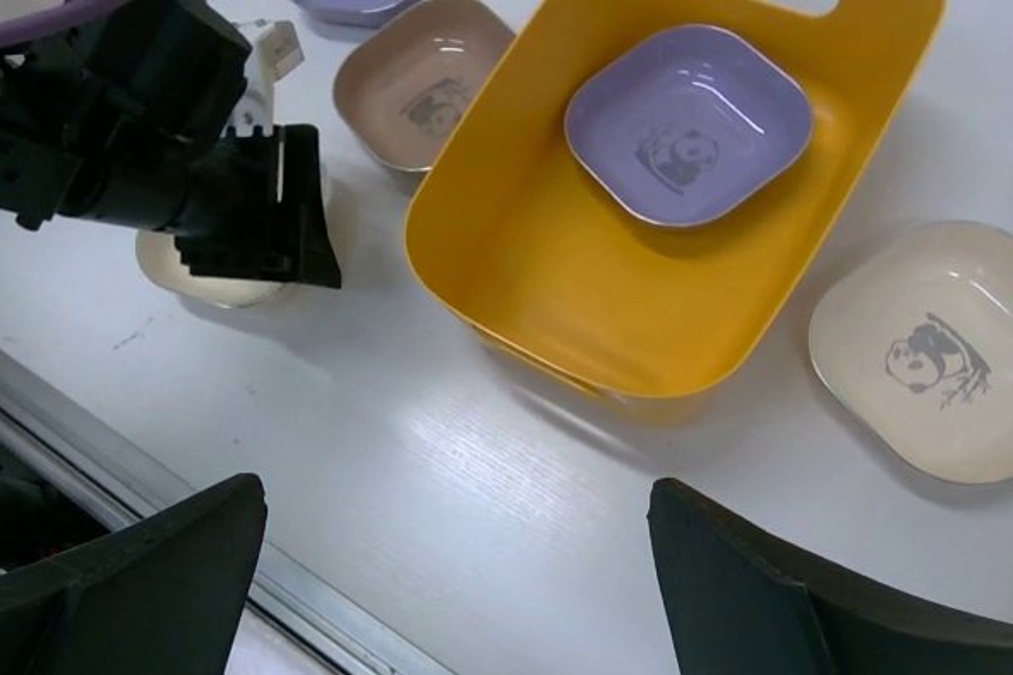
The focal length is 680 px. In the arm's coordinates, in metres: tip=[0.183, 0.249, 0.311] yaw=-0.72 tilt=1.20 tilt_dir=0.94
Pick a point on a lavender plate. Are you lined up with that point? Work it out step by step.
Lavender plate: pixel (691, 120)
Going straight down, the gripper lands at: (583, 579)
Offset right in the image: about 0.093 m
Offset up in the image: about 0.314 m
Image right, in the arm's axes = (cos(yaw), sin(yaw)) = (cos(-0.72), sin(-0.72)) = (0.752, -0.659)
Image up, in the arm's axes = (-sin(yaw), cos(yaw)) = (0.659, 0.752)
Move = offset right * image right + offset up * image up = 0.093 * (0.752, -0.659) + 0.314 * (0.659, 0.752) = (0.277, 0.175) m
New position = tip + move = (0.183, 0.249) + (0.277, 0.175) = (0.460, 0.424) m
Distance to move = sqrt(0.277^2 + 0.175^2) = 0.328 m
Lined up (within 0.02 m)? 0.328 >= 0.02, so no
